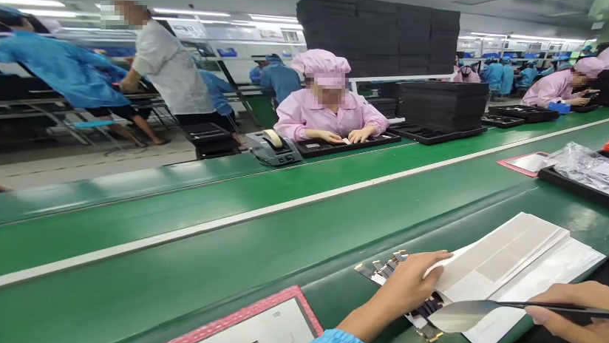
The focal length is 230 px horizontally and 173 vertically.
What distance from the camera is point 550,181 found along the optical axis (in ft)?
1.64

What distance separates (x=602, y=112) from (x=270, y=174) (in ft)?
7.54

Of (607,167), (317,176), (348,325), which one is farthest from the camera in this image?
(317,176)

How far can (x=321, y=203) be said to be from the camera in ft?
2.27

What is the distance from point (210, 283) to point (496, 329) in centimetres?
52.8

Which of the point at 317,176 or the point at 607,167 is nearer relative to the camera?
the point at 607,167

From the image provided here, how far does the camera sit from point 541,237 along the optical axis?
32.0cm

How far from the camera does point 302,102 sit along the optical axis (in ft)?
4.21

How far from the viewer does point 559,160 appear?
0.53 m

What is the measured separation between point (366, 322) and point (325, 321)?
140 millimetres

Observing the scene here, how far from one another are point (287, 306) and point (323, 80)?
3.607ft

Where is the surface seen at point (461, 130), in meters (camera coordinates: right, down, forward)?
(0.734, -0.307, 1.037)

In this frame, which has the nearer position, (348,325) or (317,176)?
(348,325)

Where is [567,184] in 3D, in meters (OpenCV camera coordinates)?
(0.753, 0.021, 0.456)

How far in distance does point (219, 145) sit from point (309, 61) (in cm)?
115.0

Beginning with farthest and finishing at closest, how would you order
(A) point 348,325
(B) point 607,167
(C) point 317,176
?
(C) point 317,176
(B) point 607,167
(A) point 348,325

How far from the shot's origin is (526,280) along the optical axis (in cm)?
26.2

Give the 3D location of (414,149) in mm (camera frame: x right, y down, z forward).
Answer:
(483, -161, 1052)

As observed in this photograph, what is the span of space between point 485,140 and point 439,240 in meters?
1.05

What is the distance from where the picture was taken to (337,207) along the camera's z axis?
65.7 cm

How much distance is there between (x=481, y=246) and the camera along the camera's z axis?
0.36 metres

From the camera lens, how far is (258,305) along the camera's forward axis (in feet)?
1.42
